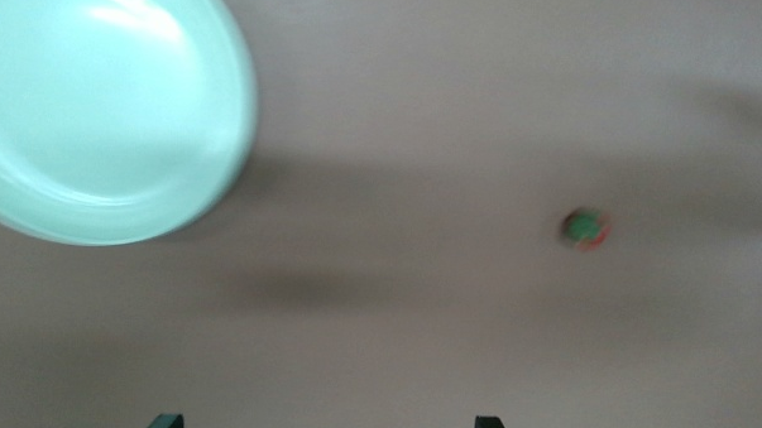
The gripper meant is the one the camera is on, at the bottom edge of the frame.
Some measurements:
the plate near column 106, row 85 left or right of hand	Left.
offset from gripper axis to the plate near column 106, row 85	Left by 156 millimeters, up by 150 millimeters.
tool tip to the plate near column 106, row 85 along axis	167 millimeters.
